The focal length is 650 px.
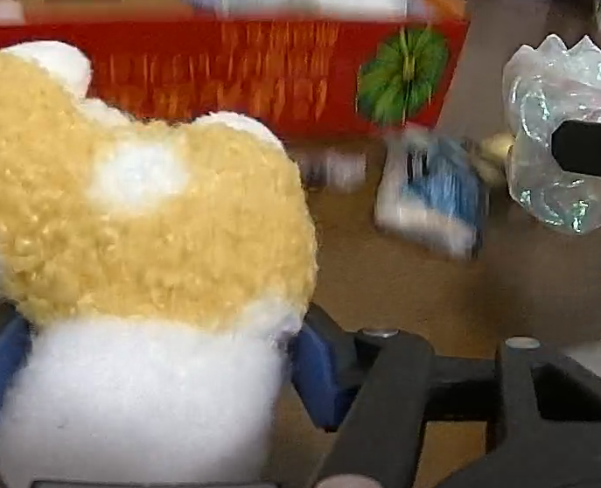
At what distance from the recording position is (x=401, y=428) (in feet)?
0.268

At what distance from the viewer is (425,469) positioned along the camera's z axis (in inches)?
7.50

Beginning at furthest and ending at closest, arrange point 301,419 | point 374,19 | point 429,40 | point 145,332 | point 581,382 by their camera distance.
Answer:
point 429,40, point 374,19, point 301,419, point 145,332, point 581,382

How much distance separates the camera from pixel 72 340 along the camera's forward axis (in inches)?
4.45

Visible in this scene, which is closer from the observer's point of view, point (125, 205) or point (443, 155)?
point (125, 205)

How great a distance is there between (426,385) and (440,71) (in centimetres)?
27.6

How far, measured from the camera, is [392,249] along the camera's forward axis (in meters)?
0.275

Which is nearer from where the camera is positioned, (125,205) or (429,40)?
(125,205)

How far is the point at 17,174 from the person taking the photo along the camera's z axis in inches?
4.68

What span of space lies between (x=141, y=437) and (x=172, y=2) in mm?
428

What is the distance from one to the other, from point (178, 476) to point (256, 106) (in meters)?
0.221

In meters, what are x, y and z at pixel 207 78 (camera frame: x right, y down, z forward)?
(-0.040, -0.072, 0.277)

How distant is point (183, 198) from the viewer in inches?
4.81

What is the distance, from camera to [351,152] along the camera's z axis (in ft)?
1.076

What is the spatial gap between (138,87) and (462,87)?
256 millimetres

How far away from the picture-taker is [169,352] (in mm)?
115

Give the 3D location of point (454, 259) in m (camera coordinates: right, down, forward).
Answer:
(0.067, 0.008, 0.279)

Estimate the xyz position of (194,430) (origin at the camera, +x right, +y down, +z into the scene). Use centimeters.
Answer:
(-1.7, 3.3, 11.0)

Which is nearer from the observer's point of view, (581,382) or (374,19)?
(581,382)

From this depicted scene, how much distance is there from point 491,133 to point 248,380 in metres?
0.312

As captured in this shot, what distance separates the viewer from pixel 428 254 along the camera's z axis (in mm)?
278

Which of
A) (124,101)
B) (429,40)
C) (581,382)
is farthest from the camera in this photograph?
(429,40)

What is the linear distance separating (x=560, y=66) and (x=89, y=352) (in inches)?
8.36
